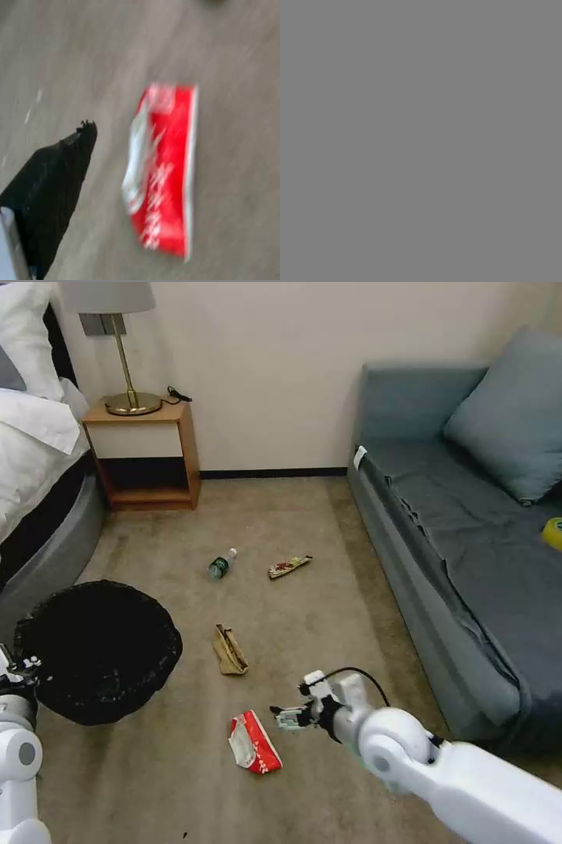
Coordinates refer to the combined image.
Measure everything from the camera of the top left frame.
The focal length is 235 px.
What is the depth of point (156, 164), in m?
0.297
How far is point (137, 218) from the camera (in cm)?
28.7
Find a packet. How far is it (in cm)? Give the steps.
Location: (162, 169)
Edges: (126, 170), (194, 173)
Size in pixels = sqrt((194 - 126)**2 + (173 - 170)**2) = 68 px
Real size ~ 8.7 cm
Depth = focal length * real size / size in pixels = 235 * 8.7 / 68 = 30.1 cm
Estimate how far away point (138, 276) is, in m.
0.298
